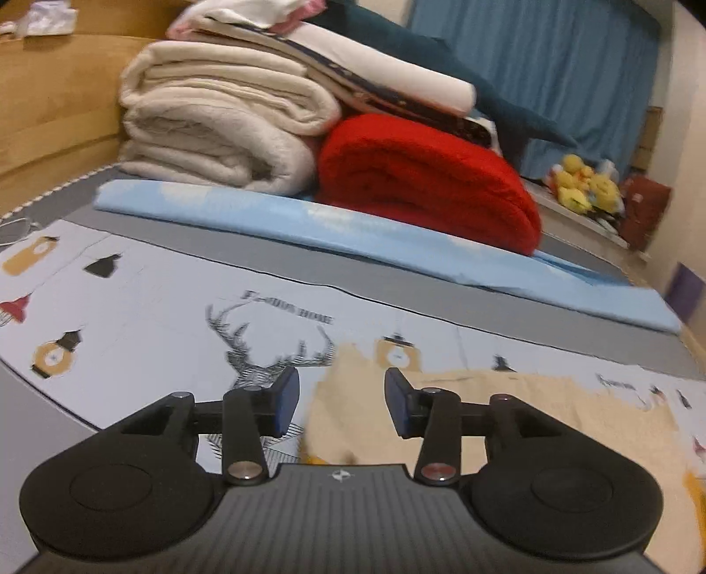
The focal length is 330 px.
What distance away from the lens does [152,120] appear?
25.26 inches

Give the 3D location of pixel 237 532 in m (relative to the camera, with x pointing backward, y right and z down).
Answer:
(-0.042, -0.018, 0.039)

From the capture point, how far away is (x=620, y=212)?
1.136m

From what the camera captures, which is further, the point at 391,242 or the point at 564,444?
the point at 391,242

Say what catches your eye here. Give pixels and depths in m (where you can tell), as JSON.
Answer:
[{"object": "pale blue folded cover", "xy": [353, 234], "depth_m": 0.626}, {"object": "beige garment", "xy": [540, 397]}, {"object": "rolled red blanket", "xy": [424, 177], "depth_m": 0.650}, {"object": "printed bedsheet", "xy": [145, 318], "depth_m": 0.350}]

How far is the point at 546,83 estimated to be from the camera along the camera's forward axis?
4.423 feet

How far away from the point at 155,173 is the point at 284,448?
0.746 meters

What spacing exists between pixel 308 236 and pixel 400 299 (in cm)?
20.6

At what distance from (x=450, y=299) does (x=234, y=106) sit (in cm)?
61.4

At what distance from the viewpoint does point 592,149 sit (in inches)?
58.97

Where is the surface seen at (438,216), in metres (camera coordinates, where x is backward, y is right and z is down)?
(-0.707, 0.215, -0.177)

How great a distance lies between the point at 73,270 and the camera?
37.6cm

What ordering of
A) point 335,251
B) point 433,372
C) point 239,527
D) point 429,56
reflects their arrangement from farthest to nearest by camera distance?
point 429,56
point 335,251
point 433,372
point 239,527

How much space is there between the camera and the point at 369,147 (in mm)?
625

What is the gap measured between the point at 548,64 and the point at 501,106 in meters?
1.250

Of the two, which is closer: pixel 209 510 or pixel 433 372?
pixel 209 510

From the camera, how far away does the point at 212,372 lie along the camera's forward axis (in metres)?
0.317

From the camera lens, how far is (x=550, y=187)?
54.29 inches
